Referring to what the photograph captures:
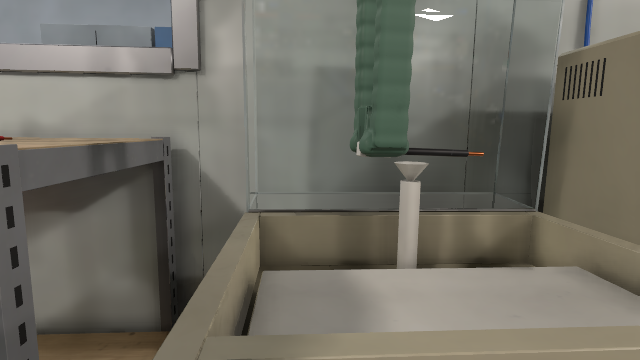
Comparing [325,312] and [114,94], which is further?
[114,94]

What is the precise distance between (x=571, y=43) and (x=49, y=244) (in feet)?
4.065

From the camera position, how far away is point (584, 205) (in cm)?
62.3

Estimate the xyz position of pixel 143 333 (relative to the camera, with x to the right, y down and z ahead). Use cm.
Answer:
(-38.6, 33.6, 78.5)

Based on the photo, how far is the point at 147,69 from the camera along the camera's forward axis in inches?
29.13

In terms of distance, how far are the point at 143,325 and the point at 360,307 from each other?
0.689 m

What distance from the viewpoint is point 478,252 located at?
0.571 m

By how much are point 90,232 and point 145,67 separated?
14.95 inches

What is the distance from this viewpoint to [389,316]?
0.328 meters

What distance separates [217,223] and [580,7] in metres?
0.937

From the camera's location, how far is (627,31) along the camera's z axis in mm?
807

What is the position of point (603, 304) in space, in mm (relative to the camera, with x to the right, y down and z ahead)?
(281, 124, 356)

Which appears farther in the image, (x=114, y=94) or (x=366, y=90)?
(x=114, y=94)

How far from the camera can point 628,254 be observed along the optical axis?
0.405m

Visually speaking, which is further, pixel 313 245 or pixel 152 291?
pixel 152 291

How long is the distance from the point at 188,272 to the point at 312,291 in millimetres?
534

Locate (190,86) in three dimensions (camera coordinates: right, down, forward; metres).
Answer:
(-0.275, -0.198, 0.761)

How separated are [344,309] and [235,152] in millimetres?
525

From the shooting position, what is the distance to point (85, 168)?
0.449 metres

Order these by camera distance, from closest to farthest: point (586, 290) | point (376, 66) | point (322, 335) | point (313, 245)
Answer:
point (322, 335) → point (376, 66) → point (586, 290) → point (313, 245)

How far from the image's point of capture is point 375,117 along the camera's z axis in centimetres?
29.3

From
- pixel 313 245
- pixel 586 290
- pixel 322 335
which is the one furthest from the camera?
pixel 313 245

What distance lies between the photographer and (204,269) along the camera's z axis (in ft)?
2.681
